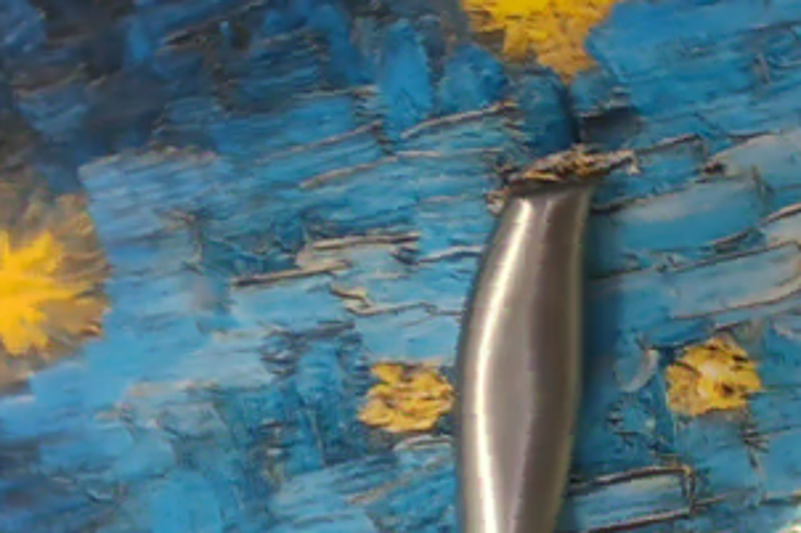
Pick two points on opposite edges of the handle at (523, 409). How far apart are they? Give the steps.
Actual size: about 3.0 cm
Edge pixels: (458, 407), (578, 411)
Size in pixels = sqrt((578 - 458)^2 + (411 - 407)^2) = 120 px
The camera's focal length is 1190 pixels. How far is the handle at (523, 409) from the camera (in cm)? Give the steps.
Depth = focal length * actual size / size in pixels = 1190 * 3.0 / 120 = 29.8 cm
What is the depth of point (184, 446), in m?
0.320
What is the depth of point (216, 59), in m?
0.312
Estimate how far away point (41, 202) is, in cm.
31.6
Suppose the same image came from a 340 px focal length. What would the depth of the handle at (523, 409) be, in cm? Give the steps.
Depth = focal length * actual size / size in pixels = 340 * 3.0 / 120 = 8.5 cm
